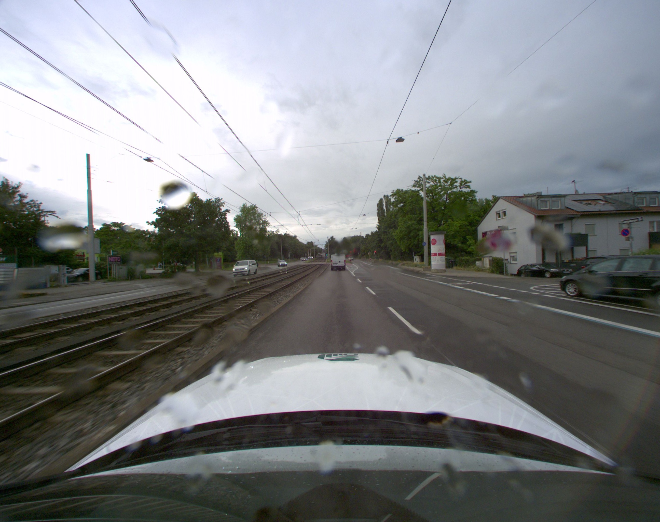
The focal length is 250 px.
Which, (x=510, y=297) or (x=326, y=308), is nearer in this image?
(x=326, y=308)

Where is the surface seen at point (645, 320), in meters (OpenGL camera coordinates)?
(7.63, -1.47, -6.06)

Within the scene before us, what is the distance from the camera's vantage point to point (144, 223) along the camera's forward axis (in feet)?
121

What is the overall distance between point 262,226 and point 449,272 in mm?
52536

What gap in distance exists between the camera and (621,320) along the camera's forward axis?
6038mm

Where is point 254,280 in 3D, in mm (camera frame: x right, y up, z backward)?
(-7503, -1913, -23170)

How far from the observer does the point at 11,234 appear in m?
29.4

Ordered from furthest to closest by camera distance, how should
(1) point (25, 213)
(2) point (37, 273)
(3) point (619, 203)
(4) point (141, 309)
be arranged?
(1) point (25, 213), (3) point (619, 203), (2) point (37, 273), (4) point (141, 309)

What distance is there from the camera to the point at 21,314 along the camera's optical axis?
9.93 metres

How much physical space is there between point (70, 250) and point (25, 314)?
31208 mm

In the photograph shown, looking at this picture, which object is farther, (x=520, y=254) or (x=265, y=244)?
(x=265, y=244)

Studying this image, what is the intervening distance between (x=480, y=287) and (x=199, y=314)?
13.3 meters

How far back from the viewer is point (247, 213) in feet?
214

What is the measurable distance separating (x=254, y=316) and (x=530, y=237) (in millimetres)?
30322

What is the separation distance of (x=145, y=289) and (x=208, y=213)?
16.8 metres

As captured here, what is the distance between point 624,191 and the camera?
30527 millimetres

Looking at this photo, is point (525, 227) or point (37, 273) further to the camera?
point (525, 227)

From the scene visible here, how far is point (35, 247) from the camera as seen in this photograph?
3097 cm

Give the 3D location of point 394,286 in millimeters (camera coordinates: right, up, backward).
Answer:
(3479, -1551, -14460)

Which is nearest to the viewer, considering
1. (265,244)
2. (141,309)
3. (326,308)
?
(326,308)

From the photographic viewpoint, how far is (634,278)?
24.8 ft

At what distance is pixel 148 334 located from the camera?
6.01 meters

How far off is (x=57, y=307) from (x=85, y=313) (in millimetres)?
5016
